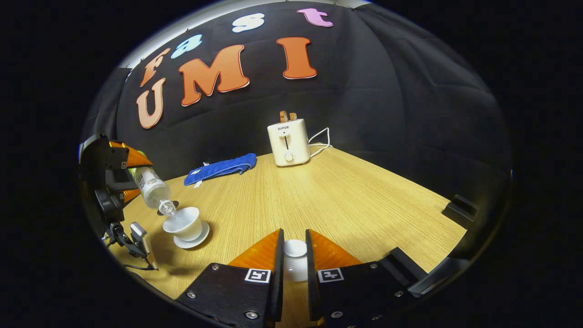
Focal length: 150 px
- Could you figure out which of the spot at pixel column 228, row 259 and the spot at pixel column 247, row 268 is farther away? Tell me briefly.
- The spot at pixel column 228, row 259, it's more distant.
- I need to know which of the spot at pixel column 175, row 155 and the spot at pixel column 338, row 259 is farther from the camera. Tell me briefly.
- the spot at pixel column 175, row 155
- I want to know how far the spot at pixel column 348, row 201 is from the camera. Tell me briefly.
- Roughly 25.0 cm.
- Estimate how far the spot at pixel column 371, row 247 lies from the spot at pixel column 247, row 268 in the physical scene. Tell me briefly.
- Estimated: 15.0 cm.
